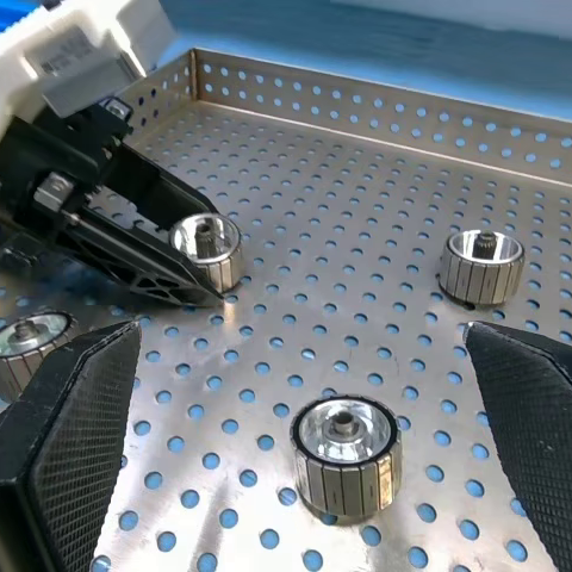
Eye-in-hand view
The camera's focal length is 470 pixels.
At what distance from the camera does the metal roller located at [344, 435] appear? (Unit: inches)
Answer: 6.0 in
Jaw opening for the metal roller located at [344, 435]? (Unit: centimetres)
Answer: 3.3 cm
